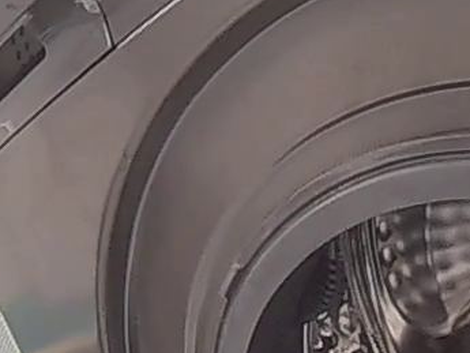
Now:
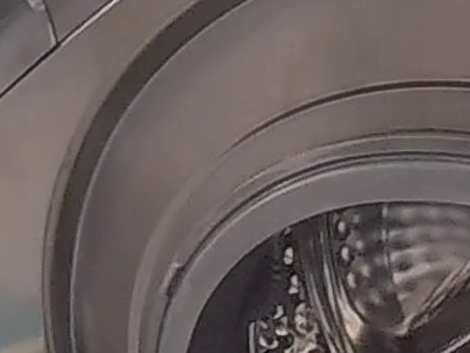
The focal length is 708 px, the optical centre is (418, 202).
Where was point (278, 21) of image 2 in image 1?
[343, 20]
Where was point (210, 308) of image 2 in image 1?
[270, 310]
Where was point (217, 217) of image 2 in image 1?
[279, 217]
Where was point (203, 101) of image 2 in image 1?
[264, 102]
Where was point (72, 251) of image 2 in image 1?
[127, 254]
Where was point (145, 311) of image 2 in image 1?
[202, 313]
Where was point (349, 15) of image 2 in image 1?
[416, 14]
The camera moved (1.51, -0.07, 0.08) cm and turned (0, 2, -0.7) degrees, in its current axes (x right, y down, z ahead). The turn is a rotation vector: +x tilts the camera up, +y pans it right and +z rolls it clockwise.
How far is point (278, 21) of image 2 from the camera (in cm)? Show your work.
Same point in image 1: (343, 20)
Lens distortion: too large to triangulate
Estimated depth ≈ 24.5 cm
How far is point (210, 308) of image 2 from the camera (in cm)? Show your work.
Same point in image 1: (270, 310)
Lens distortion: too large to triangulate
Estimated depth ≈ 30.8 cm
